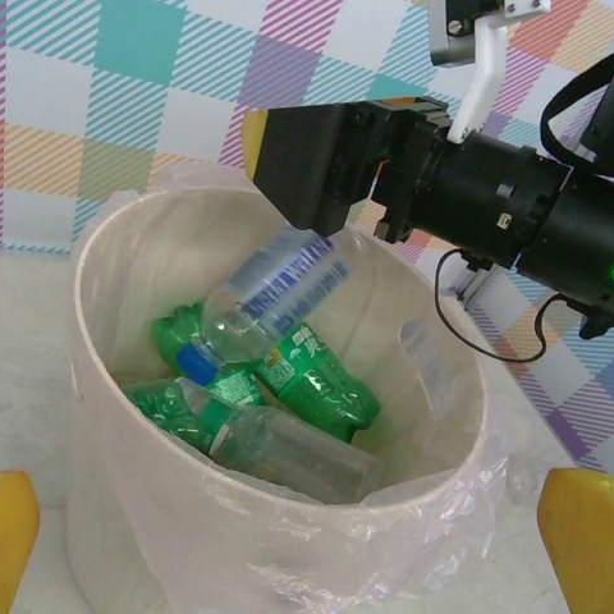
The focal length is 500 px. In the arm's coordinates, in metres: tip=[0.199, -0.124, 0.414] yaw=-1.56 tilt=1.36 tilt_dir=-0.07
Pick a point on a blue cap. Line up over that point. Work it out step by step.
Blue cap: pixel (192, 361)
Spot straight below the gripper: below the picture
Gap right in the picture ≈ 0.002 m
Gap up in the picture ≈ 0.215 m
Picture right, in the arm's axes = (cos(yaw), sin(yaw)) = (cos(-1.56), sin(-1.56)) = (0.011, -1.000)
Picture up, in the arm's axes = (-sin(yaw), cos(yaw)) = (1.000, 0.011)
Move = gap right · picture right + gap up · picture up = 0.002 · (0.011, -1.000) + 0.215 · (1.000, 0.011) = (0.215, 0.000) m
New position = tip + move = (0.199, -0.124) + (0.215, 0.000) = (0.414, -0.124) m
Distance to move = √(0.215² + 0.000²) = 0.215 m
Lined up before the move (within 0.02 m)? 0.215 ≥ 0.02, so no
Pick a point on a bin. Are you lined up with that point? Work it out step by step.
Bin: pixel (172, 531)
Spot straight below the gripper: below the picture
Gap right in the picture ≈ 0.001 m
Gap up in the picture ≈ 0.057 m
Picture right, in the arm's axes = (cos(yaw), sin(yaw)) = (cos(-1.56), sin(-1.56)) = (0.011, -1.000)
Picture up, in the arm's axes = (-sin(yaw), cos(yaw)) = (1.000, 0.011)
Move = gap right · picture right + gap up · picture up = 0.001 · (0.011, -1.000) + 0.057 · (1.000, 0.011) = (0.057, 0.000) m
New position = tip + move = (0.199, -0.124) + (0.057, 0.000) = (0.256, -0.124) m
Distance to move = √(0.057² + 0.000²) = 0.057 m
Lined up (within 0.02 m)? 0.057 ≥ 0.02, so no
